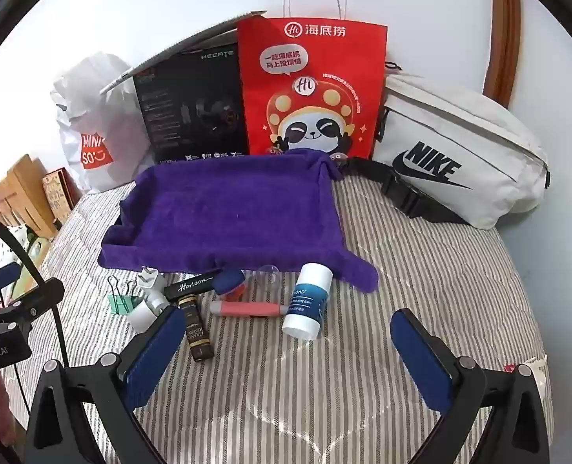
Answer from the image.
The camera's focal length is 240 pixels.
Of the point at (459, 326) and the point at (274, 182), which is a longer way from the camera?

The point at (274, 182).

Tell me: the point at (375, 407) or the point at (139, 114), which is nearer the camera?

The point at (375, 407).

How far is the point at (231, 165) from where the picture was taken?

15.9in.

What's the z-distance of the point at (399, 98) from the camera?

12.7in.

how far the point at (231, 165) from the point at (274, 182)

3.3in.

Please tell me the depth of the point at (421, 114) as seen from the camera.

12.0in.

